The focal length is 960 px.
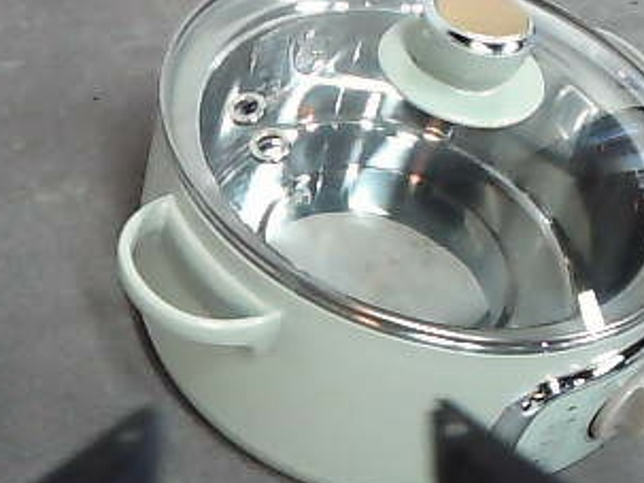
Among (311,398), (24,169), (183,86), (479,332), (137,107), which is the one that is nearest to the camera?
(479,332)

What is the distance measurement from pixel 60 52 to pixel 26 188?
119 millimetres

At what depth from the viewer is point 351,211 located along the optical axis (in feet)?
1.740

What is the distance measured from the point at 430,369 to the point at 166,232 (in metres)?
0.113

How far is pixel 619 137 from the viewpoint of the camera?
1.510 feet

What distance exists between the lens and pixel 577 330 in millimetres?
354

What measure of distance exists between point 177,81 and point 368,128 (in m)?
0.135

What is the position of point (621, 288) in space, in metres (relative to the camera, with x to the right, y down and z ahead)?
(0.119, 0.019, 0.389)

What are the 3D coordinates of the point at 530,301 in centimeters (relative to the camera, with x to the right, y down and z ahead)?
(10.5, 3.0, 48.9)

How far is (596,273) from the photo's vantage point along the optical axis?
1.530ft

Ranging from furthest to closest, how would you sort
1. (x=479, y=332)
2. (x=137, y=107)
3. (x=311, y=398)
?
(x=137, y=107), (x=311, y=398), (x=479, y=332)

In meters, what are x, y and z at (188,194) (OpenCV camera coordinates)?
(-0.050, -0.018, 0.359)

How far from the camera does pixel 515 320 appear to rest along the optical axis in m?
0.485

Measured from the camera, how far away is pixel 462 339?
0.333 metres

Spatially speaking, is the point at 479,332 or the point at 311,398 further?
the point at 311,398

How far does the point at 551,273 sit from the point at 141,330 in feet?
0.682

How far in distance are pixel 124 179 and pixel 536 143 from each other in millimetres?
225

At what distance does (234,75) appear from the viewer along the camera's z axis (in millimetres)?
435

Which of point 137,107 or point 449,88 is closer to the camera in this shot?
point 449,88

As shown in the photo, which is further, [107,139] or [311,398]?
[107,139]

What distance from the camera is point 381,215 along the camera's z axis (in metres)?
0.532

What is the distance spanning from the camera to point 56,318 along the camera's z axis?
467mm

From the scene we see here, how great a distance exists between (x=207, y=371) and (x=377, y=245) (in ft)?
0.517
